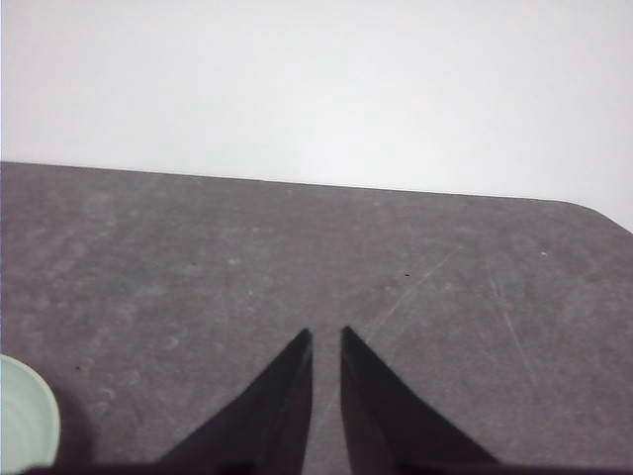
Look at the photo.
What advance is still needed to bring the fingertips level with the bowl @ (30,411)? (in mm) About 103 millimetres along the axis.
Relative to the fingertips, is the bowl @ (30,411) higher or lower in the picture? The bowl @ (30,411) is lower in the picture.
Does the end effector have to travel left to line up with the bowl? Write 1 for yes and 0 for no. 1
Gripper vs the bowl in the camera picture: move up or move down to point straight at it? Camera frame says down.
